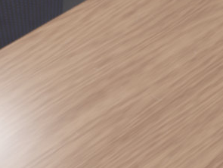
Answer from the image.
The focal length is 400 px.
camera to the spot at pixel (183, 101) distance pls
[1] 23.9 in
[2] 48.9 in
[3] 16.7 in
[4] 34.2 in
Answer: [3] 16.7 in
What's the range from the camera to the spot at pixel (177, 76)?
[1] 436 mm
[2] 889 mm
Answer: [1] 436 mm
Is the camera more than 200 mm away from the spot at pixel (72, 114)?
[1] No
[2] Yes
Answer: [2] Yes
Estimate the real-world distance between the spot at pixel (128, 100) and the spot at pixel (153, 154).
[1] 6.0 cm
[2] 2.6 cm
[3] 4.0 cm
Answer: [1] 6.0 cm
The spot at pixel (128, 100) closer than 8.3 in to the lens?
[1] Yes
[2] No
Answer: [2] No
